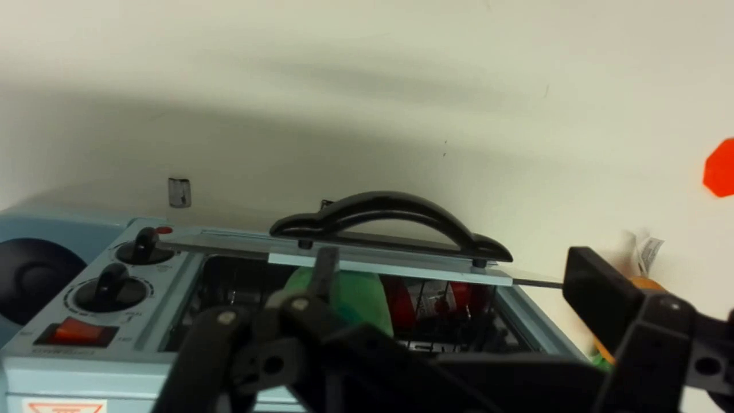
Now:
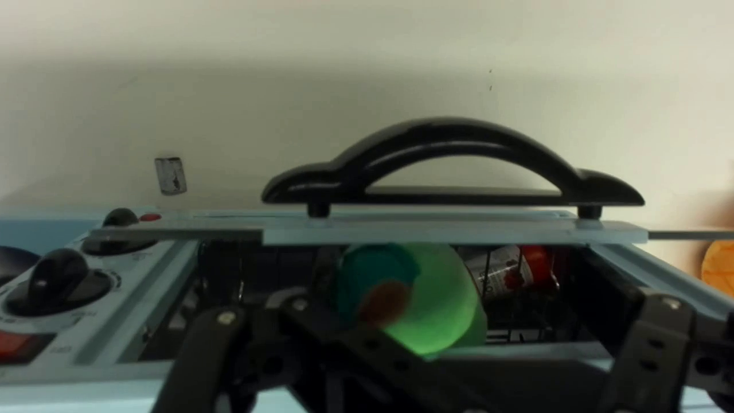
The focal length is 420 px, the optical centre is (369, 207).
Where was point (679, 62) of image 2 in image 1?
[592, 153]
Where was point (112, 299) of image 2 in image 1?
[150, 303]
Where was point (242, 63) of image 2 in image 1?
[250, 113]
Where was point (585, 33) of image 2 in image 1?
[523, 123]
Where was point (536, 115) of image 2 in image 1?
[479, 179]
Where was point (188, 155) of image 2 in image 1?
[196, 179]
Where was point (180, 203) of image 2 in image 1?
[186, 217]
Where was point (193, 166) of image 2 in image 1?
[198, 188]
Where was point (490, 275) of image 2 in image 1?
[423, 300]
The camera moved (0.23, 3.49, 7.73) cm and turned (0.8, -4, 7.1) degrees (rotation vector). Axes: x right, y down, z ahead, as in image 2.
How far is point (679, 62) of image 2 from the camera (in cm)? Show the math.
In image 1: (592, 153)
Lens distortion: small
Corrected for the turn = (592, 153) rotated by (-0.8, 4, -7.1) degrees = (622, 127)
Shift in y = 127 - 62 = 65 px
Pixels from centre = 127 - 207 = -80 px
Depth = (focal length * move down - pixels from centre * move ahead) / shift = (420 * 3.49 - (-80) * 7.73) / 65 = (1465.8 - (-618.4)) / 65 = 2084.2 / 65 = 32.1 cm
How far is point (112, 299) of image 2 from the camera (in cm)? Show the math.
In image 1: (150, 303)
Lens distortion: small
Corrected for the turn = (150, 303) rotated by (-0.8, 4, -7.1) degrees = (199, 330)
Shift in x = 199 - 112 = 87 px
Pixels from centre = 199 - 369 = -170 px
Depth = (focal length * move right - pixels from centre * move ahead) / shift = (420 * 0.23 - (-170) * 7.73) / 87 = (96.6 - (-1314.1)) / 87 = 1410.7 / 87 = 16.2 cm
